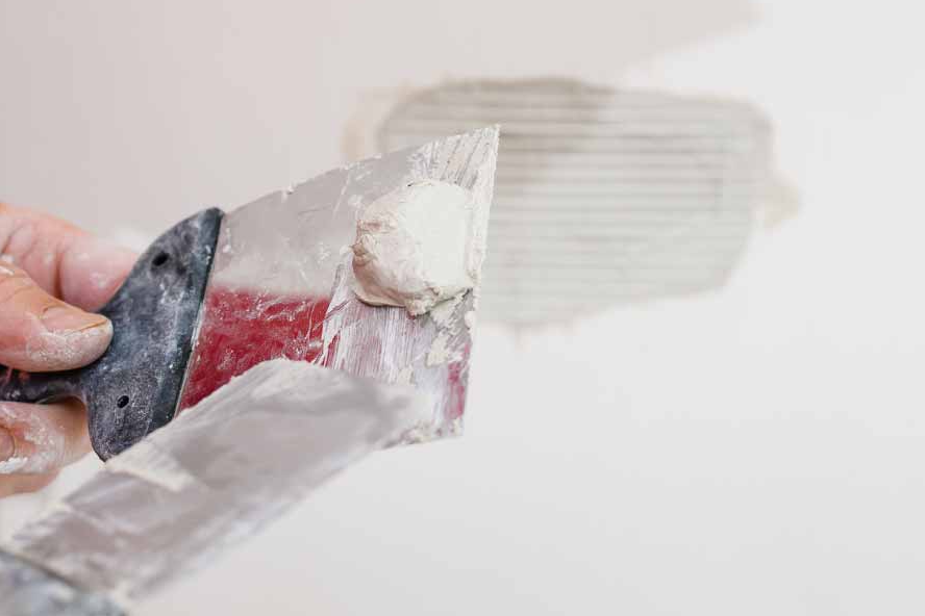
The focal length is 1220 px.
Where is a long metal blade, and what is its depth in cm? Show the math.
Pixel: (218, 476)
Opposite edges: (36, 563), (402, 385)
Apparent size = sqrt((402 - 36)^2 + (563 - 385)^2) = 407 px
Physical size: about 9.0 cm
Depth = focal length * physical size / apparent size = 1220 * 9.0 / 407 = 27.0 cm
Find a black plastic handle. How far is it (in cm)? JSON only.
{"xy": [99, 386], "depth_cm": 35.5}
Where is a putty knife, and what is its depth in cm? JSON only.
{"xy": [215, 314], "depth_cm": 34.5}
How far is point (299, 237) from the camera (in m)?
0.339
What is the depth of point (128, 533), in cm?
25.8
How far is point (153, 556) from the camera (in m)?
0.249
